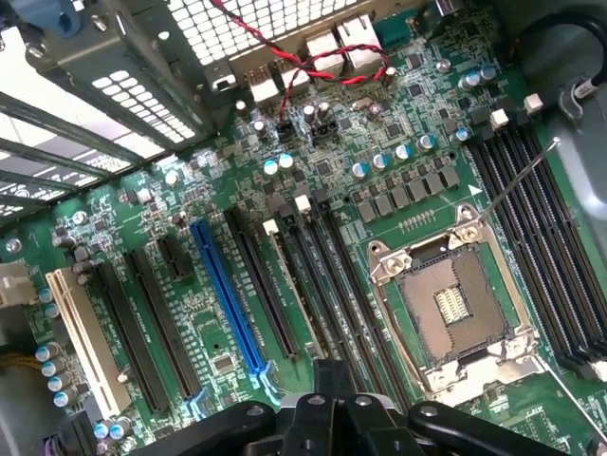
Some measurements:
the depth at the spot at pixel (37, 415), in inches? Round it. 8 inches
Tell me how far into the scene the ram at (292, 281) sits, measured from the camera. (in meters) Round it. 0.21 meters
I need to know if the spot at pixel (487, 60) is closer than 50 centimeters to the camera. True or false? True
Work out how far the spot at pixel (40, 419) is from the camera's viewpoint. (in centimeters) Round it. 20 centimeters
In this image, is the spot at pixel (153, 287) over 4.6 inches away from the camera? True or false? True
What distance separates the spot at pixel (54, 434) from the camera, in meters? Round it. 0.19 meters
